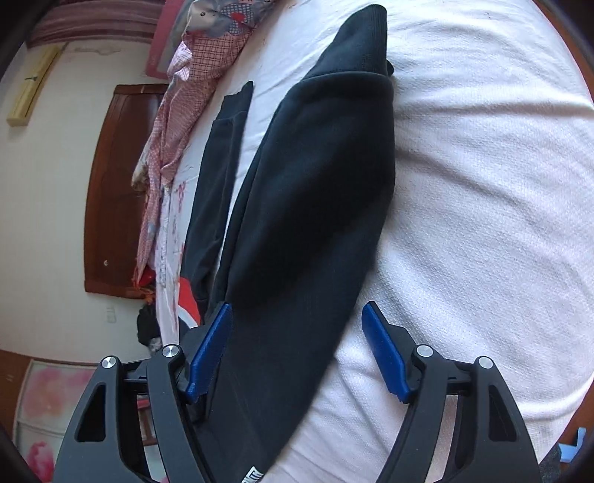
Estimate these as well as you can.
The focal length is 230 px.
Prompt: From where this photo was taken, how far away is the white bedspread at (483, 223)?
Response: Roughly 3 inches

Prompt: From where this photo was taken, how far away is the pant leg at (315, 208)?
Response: Roughly 5 inches

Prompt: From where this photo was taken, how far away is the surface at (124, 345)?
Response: Roughly 62 inches

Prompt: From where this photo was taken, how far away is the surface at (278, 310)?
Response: Roughly 6 inches

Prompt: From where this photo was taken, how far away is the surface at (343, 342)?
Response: Roughly 5 inches

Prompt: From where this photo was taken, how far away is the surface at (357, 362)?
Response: Roughly 5 inches

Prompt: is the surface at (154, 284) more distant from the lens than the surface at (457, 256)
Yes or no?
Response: Yes

